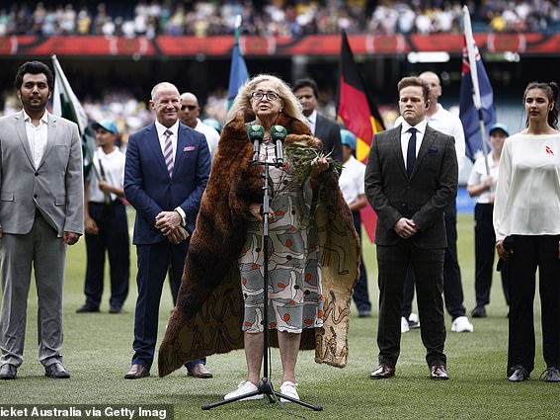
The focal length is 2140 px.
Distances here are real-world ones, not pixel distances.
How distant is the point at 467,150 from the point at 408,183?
391 inches

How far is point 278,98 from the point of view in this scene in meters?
14.0

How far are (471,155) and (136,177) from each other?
10.2 m

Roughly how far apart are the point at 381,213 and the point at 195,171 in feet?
4.94

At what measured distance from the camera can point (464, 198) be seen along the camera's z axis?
224 feet

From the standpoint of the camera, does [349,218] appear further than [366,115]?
No

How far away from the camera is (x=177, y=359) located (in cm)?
1482

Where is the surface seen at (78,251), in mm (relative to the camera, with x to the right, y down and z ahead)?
(-4202, 865, 44661)

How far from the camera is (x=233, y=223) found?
46.0 ft

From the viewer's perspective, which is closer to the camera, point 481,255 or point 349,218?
point 349,218

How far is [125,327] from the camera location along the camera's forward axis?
22830 mm

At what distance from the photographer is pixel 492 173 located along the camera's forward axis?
25060 mm

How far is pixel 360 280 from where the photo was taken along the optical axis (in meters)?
25.2

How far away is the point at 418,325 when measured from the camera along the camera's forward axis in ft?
75.9

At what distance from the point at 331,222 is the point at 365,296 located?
10999 mm

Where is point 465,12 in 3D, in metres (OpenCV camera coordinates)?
(2.00, -2.13, 23.09)

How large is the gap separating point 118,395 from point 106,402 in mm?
579

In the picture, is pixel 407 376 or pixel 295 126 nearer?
pixel 295 126

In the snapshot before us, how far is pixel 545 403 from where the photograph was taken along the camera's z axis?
14139 mm

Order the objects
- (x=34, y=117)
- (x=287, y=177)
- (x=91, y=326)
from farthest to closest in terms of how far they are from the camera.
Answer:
(x=91, y=326), (x=34, y=117), (x=287, y=177)

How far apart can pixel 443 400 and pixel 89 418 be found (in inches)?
107

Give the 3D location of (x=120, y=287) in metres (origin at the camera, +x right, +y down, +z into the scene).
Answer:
(-1.96, 0.95, 26.42)

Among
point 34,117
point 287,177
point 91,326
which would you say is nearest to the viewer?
point 287,177
